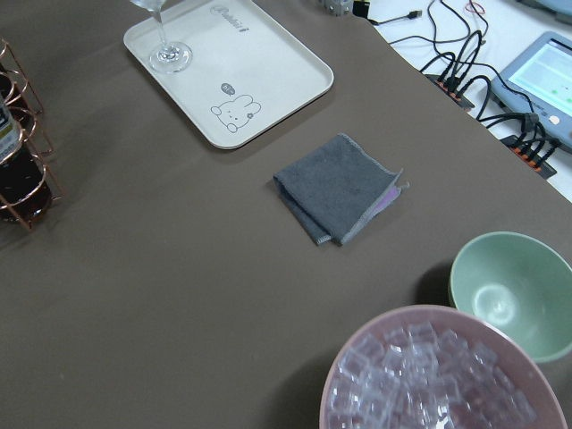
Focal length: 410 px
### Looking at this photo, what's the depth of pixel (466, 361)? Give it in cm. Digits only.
38.8

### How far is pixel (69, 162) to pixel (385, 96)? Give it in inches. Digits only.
18.2

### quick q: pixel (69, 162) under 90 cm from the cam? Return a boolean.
true

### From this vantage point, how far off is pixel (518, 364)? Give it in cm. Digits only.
36.6

